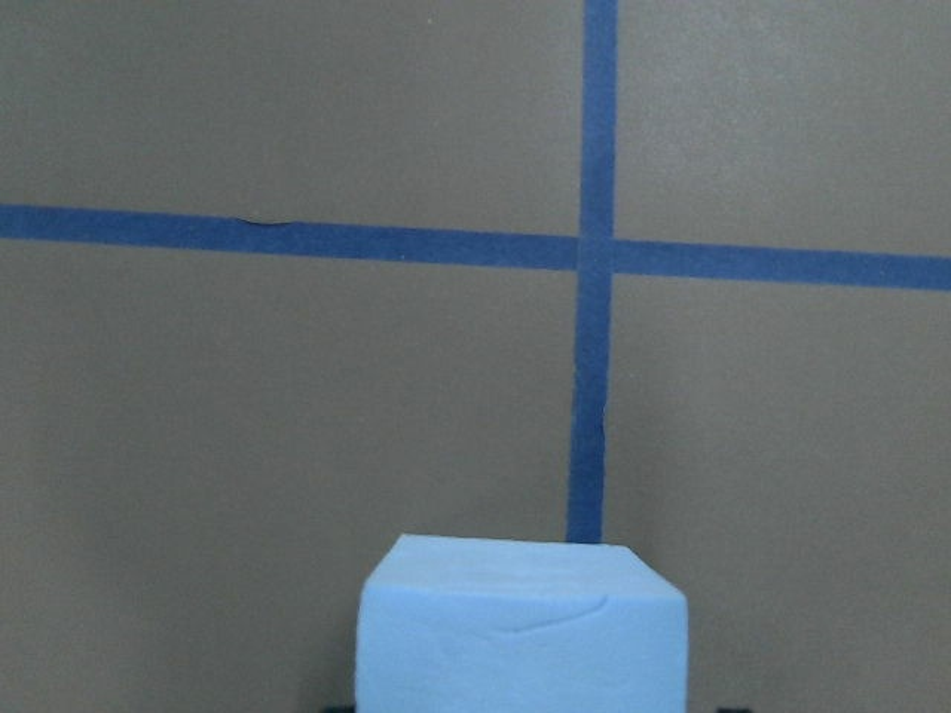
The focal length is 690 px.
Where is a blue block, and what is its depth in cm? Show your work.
Pixel: (473, 624)
Opposite edges: (358, 623), (685, 623)
Apparent size = 685 - 358 = 327 px
True size ~ 5.9 cm
Depth = focal length * true size / apparent size = 690 * 5.9 / 327 = 12.4 cm
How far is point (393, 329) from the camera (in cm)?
19.2
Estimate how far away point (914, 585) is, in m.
0.186
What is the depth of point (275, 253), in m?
0.195
